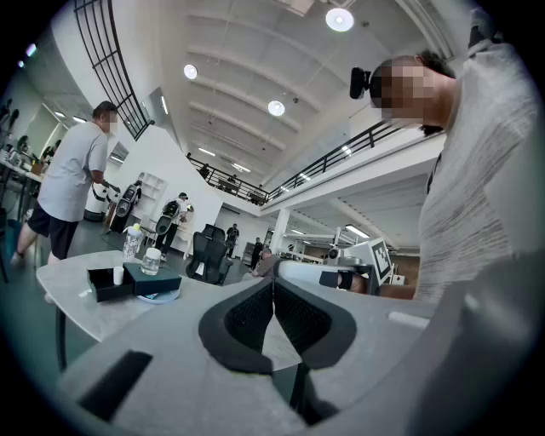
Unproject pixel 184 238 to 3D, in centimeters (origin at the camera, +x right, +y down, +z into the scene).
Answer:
(-268.4, 69.9, 341.4)

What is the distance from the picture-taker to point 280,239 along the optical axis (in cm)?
378.6

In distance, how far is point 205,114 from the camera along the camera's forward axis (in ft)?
15.888

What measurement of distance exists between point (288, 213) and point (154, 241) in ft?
13.521

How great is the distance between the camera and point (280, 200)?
437.6cm

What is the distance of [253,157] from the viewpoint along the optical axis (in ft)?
22.872

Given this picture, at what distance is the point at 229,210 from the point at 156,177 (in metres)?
3.144

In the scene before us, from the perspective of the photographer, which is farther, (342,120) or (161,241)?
(342,120)

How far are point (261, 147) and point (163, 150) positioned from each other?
452.3 cm

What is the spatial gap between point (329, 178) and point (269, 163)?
5.160m

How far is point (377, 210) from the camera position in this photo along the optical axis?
2819 mm

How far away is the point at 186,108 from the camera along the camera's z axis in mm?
4419

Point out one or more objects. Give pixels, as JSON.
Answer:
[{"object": "drawer", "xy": [110, 283]}]

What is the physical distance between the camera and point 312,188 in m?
2.919

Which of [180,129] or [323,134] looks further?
[180,129]

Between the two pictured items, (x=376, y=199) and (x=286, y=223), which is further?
(x=286, y=223)

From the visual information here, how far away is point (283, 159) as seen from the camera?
562.6 centimetres

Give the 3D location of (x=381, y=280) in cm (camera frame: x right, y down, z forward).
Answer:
(16.3, 9.9, 14.7)
